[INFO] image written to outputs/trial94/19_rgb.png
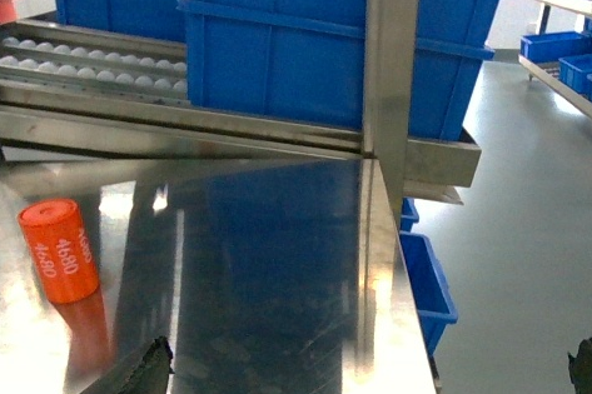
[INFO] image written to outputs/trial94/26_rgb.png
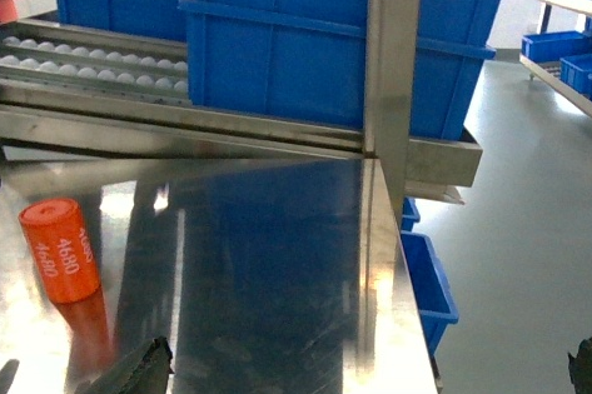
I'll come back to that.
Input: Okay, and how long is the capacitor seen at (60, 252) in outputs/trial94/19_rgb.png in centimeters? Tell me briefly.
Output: Around 9.3 centimeters long.
